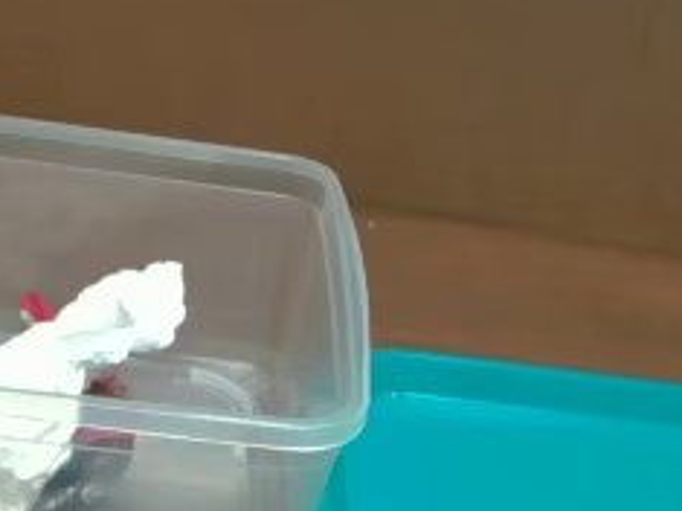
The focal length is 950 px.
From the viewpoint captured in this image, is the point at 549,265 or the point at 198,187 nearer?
the point at 198,187

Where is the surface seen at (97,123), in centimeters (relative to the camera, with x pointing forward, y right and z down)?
(61.8, -16.2, -8.7)

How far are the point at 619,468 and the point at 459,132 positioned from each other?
26.5cm

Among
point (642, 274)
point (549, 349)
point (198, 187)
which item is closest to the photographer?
point (198, 187)

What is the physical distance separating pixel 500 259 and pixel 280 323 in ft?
0.745

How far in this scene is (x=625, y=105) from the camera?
23.74 inches

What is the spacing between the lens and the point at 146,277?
323 millimetres

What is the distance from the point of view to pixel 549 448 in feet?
1.366

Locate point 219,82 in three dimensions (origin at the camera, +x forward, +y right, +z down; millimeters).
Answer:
(602, -78, -109)

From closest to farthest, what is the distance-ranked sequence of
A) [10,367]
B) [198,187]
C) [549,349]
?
[10,367] < [198,187] < [549,349]

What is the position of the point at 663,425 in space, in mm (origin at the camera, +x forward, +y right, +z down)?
(450, 149, 80)

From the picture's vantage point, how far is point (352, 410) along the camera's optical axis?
23.4cm

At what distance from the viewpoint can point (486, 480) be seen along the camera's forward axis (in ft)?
1.270

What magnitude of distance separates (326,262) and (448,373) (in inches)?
5.37

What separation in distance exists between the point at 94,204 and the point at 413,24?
0.275 m

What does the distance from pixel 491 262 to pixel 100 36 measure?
28.2cm

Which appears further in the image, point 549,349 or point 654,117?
point 654,117

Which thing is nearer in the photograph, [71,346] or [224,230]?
[71,346]

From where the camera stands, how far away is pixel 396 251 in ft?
1.910

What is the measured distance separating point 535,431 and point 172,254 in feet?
0.587

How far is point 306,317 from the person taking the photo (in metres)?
0.359

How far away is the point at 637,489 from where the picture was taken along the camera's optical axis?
40.2 cm

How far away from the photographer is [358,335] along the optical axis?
268mm
